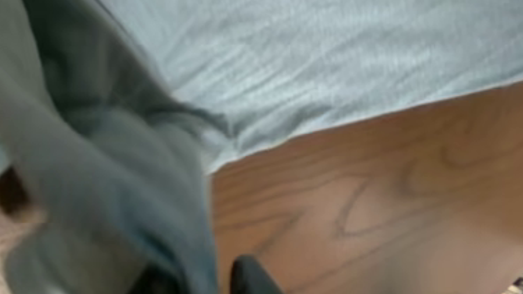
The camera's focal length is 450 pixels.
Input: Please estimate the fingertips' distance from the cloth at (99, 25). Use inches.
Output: Around 5.6 inches
